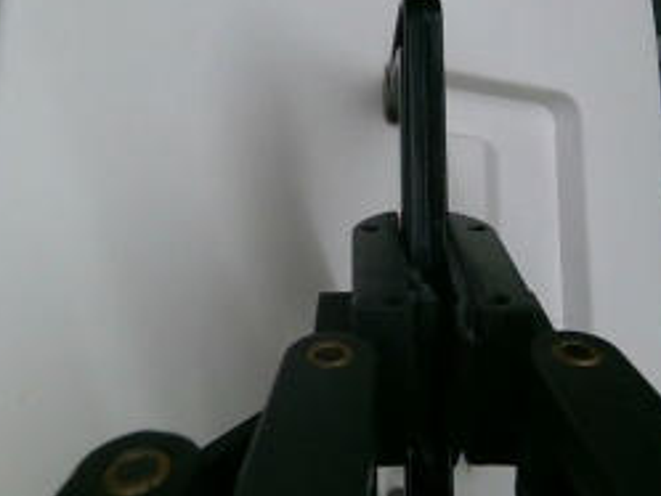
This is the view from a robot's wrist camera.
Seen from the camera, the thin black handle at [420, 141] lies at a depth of 4in.
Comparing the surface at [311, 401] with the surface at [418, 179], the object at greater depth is the surface at [418, 179].
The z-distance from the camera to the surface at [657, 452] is 2in.
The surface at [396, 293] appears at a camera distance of 3in.
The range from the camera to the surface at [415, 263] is 4in.
